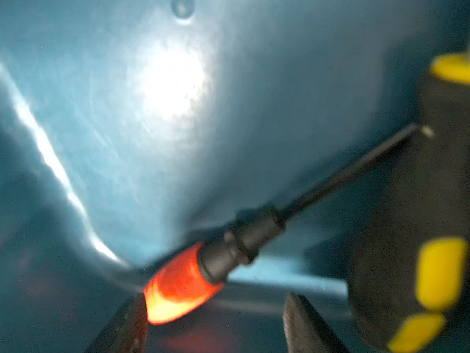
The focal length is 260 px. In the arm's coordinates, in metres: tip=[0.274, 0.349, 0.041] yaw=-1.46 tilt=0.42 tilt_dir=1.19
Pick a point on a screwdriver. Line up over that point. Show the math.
Screwdriver: pixel (166, 288)
Going straight down, the gripper lands at: (239, 266)
Gap right in the image ≈ -0.027 m
Gap up in the image ≈ -0.005 m
Image right, in the arm's axes = (cos(yaw), sin(yaw)) = (cos(-1.46), sin(-1.46)) = (0.111, -0.994)
Image up, in the arm's axes = (-sin(yaw), cos(yaw)) = (0.994, 0.111)
Move = gap right × image right + gap up × image up = -0.027 × (0.111, -0.994) + (-0.005) × (0.994, 0.111) = (-0.008, 0.026) m
Goal = tip + move = (0.274, 0.349) + (-0.008, 0.026) = (0.266, 0.375) m
Length of the move = √((-0.008)² + 0.026²) = 0.027 m
Lined up already (within 0.02 m)? 0.027 ≥ 0.02, so no
